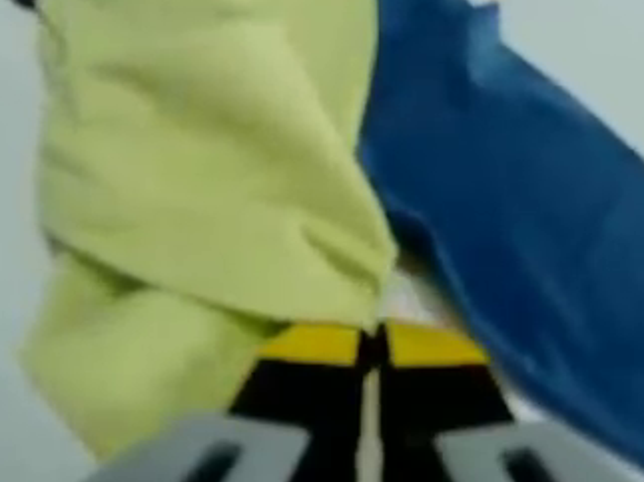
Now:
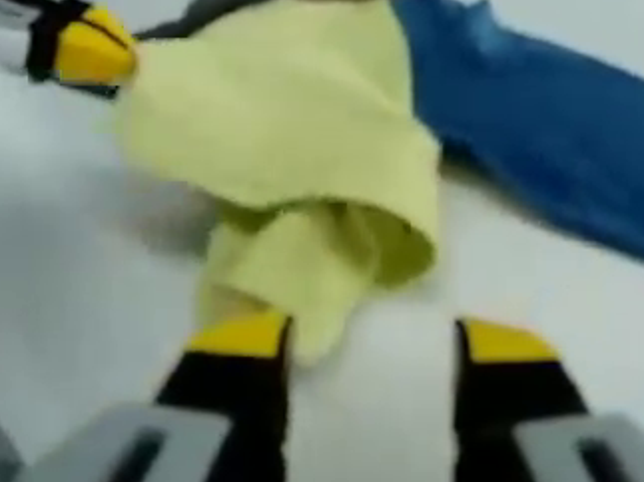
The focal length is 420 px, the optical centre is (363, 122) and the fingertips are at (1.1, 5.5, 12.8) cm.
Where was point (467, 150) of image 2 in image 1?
[419, 230]
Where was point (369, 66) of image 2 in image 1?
[321, 44]
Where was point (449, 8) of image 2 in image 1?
[448, 1]
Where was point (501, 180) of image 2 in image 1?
[451, 286]
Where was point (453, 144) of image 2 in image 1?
[399, 212]
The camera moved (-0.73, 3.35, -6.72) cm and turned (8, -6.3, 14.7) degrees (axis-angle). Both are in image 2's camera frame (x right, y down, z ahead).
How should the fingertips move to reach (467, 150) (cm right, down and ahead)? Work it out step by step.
Match in image 1: (419, 230)
Lens distortion: small
Corrected for the turn = (419, 230) rotated by (-8, 6.3, -14.7) degrees = (506, 273)
Shift in y = 273 - 150 = 123 px
Pixels from centre = 273 - 122 = 151 px
Depth = (focal length * move down - pixels from centre * move ahead) / shift = (420 * 3.35 - 151 * (-6.72)) / 123 = (1407 - (-1014.72)) / 123 = 2421.72 / 123 = 19.7 cm
Right of the camera = (x - centre x) * depth / focal length = (467 - 363) * 19.7 / 420 = 4.9 cm
Down from the camera = (y - centre y) * depth / focal length = (150 - 122) * 19.7 / 420 = 1.3 cm
From the fingertips = (right, down, depth) - fingertips = (4.9, 1.3, 19.7) - (1.1, 5.5, 12.8) = (3.8, -4.2, 6.9) cm
Between the fingers? no
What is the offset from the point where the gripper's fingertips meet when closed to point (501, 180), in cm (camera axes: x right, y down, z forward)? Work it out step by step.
Match in image 1: (451, 286)
Lens distortion: large, but it has little effect on this depth
Corrected for the turn = (451, 286) rotated by (-8, 6.3, -14.7) degrees = (559, 327)
Shift in y = 327 - 180 = 147 px
Pixels from centre = 327 - 122 = 205 px
Depth = (focal length * move down - pixels from centre * move ahead) / shift = (420 * 3.35 - 205 * (-6.72)) / 147 = (1407 - (-1377.6)) / 147 = 2784.6 / 147 = 18.9 cm
Right of the camera: about 6.5 cm
Down from the camera: about 2.7 cm
From the fingertips = (right, down, depth) - fingertips = (6.5, 2.7, 18.9) - (1.1, 5.5, 12.8) = (5.4, -2.8, 6.1) cm
Between the fingers? no
